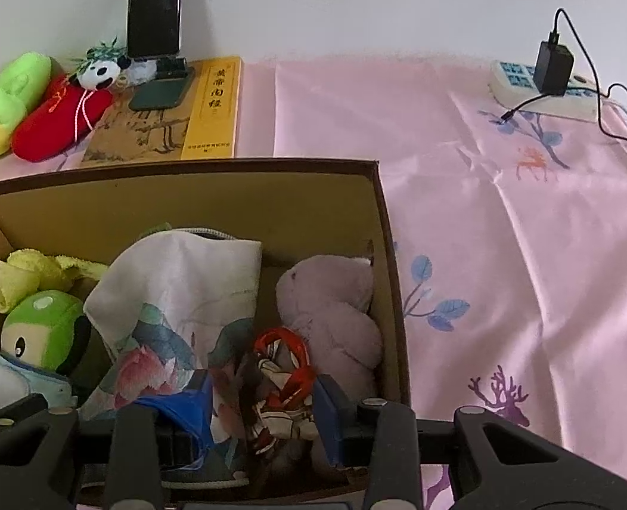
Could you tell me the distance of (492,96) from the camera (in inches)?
21.97

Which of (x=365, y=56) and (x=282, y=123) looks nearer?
(x=282, y=123)

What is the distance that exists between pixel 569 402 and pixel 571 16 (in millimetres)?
579

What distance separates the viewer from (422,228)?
0.400 meters

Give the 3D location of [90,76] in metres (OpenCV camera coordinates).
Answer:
(-0.276, -0.231, 0.482)

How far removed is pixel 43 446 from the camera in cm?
6.4

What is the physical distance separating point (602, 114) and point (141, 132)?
648mm

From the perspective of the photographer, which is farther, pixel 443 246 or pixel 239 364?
pixel 443 246

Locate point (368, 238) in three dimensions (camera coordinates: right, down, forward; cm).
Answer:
(3.9, -1.2, 31.2)

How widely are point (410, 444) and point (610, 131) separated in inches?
25.37

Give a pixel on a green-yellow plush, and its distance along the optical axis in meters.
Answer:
[0, 108], 0.428 meters

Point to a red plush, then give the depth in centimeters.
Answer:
(59, 117), 47.2 centimeters

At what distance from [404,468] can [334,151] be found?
16.75 inches

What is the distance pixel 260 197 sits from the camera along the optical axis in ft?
1.018

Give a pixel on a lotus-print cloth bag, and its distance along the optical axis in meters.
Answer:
[179, 302], 0.226 meters

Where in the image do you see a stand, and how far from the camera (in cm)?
[163,91], 53.2 cm

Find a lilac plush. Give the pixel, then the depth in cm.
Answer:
(334, 314), 26.7 cm

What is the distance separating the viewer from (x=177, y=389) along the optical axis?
7.68 inches

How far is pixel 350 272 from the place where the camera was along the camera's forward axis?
0.294m

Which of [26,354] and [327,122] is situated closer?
[26,354]

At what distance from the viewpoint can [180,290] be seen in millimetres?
232

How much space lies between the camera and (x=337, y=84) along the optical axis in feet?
1.834

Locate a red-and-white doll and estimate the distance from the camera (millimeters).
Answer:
(283, 392), 225 millimeters
